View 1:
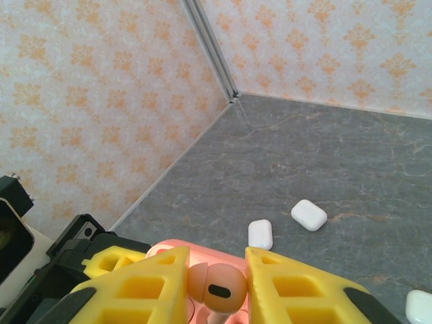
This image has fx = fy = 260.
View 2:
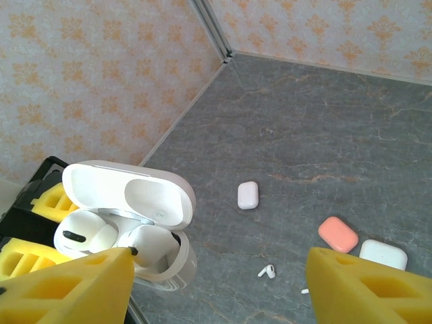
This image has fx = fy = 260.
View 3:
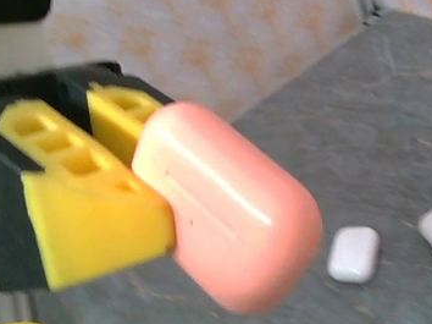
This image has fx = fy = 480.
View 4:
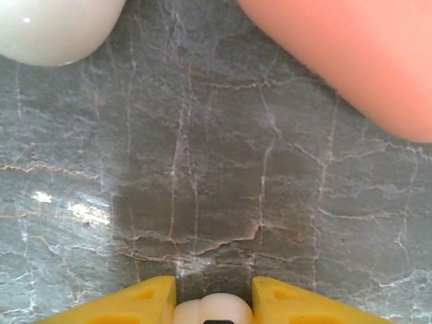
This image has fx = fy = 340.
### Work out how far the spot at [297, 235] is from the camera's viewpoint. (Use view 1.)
46.8cm.

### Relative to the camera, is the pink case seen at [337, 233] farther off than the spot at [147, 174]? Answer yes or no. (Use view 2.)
Yes.

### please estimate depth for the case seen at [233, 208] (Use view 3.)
12.0cm.

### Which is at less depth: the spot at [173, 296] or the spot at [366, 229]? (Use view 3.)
The spot at [366, 229].

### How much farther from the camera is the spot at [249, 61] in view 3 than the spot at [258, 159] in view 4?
74.3cm.

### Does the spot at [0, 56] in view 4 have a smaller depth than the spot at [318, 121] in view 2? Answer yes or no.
Yes.

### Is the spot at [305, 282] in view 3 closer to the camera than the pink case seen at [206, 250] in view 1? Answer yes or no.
No.

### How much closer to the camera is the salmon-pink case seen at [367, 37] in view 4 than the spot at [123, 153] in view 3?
11.0cm.

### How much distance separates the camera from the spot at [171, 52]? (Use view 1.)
74.4cm.

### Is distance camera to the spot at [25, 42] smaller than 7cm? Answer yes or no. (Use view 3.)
No.

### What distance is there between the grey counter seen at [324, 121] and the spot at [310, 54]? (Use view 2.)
22.2cm.

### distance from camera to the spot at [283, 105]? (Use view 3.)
72.5cm.

